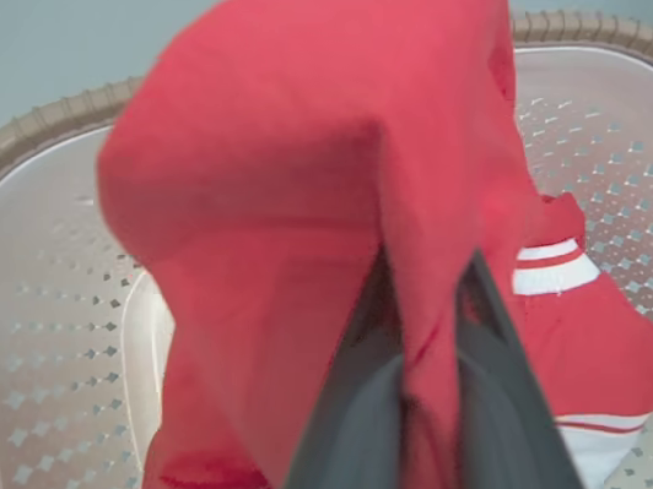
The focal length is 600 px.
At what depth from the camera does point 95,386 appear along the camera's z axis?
268 millimetres

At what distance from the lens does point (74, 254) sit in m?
0.244

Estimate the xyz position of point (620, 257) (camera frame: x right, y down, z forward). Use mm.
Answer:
(150, 8, 287)

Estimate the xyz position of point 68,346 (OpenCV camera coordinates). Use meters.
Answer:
(-0.097, 0.039, 0.255)

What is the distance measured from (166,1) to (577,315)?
29.4 cm

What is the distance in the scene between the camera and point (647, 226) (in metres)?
0.262

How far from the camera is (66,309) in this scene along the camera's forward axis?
0.823 ft

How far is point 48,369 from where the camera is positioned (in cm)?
24.3

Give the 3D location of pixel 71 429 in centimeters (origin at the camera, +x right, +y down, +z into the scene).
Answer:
(-9.3, 6.9, 24.9)

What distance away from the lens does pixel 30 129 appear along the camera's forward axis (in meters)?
0.196

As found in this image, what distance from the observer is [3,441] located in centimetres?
21.7

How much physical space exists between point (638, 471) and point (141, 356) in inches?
9.45

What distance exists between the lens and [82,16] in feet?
1.206

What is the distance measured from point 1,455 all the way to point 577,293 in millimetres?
209

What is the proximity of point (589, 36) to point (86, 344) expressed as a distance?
0.232 metres

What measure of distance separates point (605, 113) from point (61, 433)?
25.0 cm

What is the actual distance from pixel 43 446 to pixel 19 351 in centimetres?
3.6

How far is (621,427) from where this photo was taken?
0.245 meters
